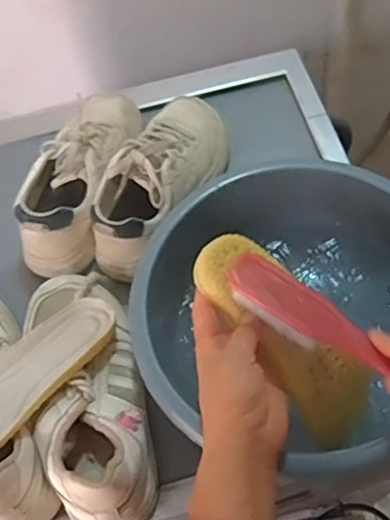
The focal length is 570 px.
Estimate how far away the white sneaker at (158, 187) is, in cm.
64.1
